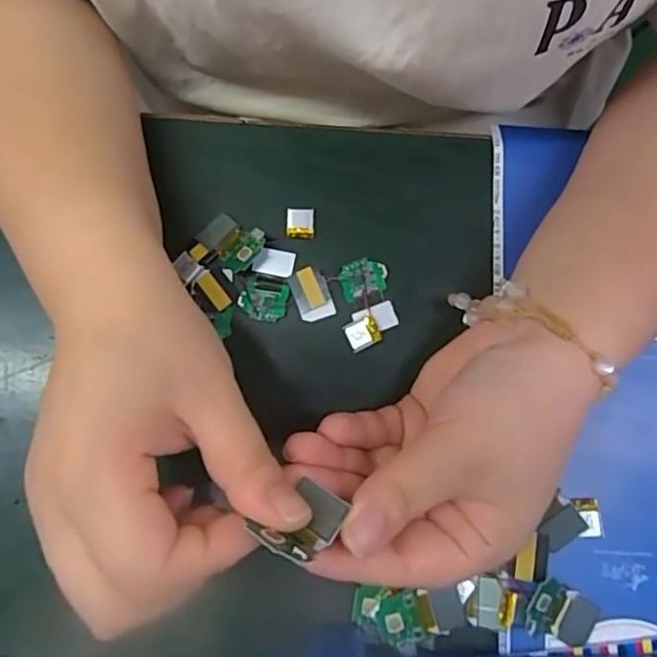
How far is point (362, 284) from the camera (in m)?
0.31
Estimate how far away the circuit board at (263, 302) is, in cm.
30.9
